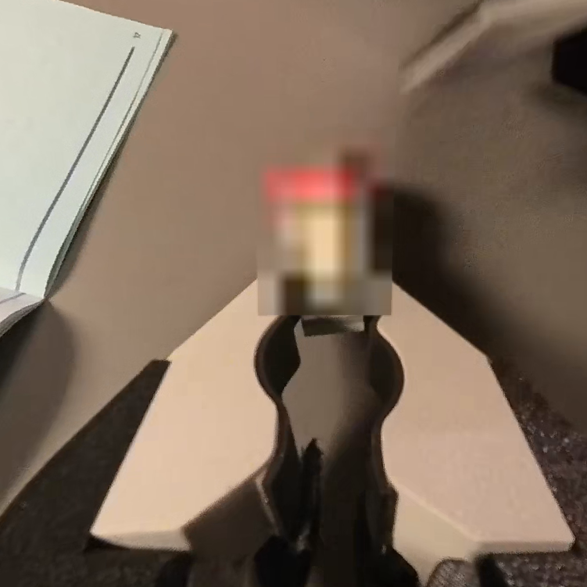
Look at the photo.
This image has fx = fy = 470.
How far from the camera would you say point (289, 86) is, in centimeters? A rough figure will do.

about 20 centimeters

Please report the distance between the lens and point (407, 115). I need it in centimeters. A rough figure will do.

about 20 centimeters

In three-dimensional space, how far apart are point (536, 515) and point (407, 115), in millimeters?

about 179 millimeters

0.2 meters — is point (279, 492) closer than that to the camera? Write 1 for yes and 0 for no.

1

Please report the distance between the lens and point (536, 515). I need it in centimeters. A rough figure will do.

about 6 centimeters

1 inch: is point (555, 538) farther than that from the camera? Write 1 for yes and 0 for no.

1

